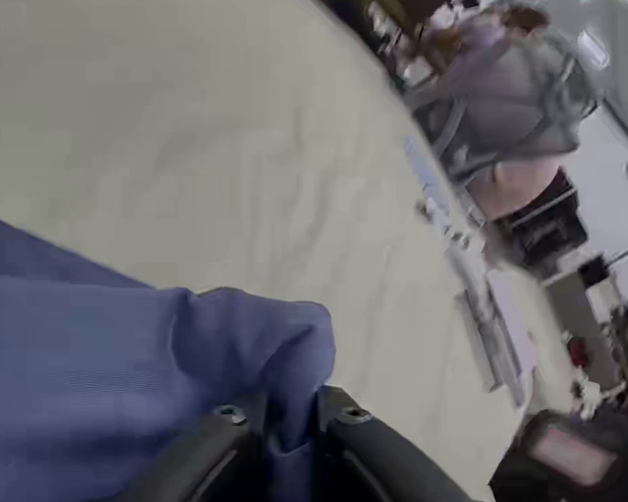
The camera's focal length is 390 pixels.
Input: please estimate depth for the surface at <533, 462>
Roughly is fine.
Output: Approximately 0.16 m.
Input: At what distance from the camera does the surface at <435, 243> appear? Roughly is fine.
Output: Looks like 0.58 m.
Input: Tell me the distance from the camera to the surface at <299, 283>. Roughly is fine.
Output: Around 0.27 m.
Input: What distance is the surface at <523, 361> from the camera at? Roughly is fine.
Output: I'd estimate 0.67 m.
Input: Between the surface at <270, 3> and the surface at <432, 317>, what's closest to the camera?
Output: That's the surface at <432, 317>.
